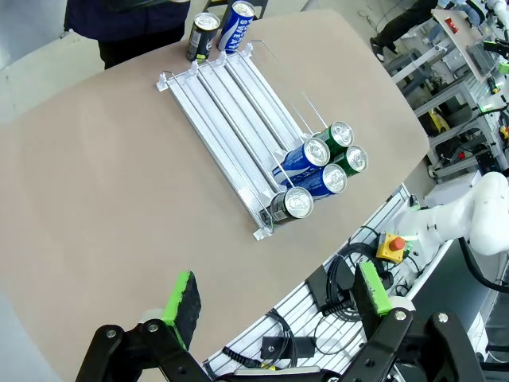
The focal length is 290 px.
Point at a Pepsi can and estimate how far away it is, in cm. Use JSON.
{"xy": [308, 158], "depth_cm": 47.0}
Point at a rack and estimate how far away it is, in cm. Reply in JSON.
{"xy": [244, 125], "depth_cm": 59.6}
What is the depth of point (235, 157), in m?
0.569
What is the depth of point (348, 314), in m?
0.731
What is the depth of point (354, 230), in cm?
64.7
